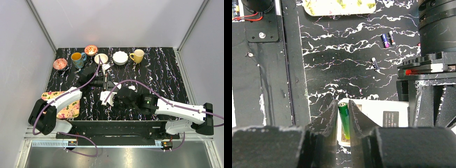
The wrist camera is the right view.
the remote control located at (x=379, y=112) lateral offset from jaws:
right by 1.5 in
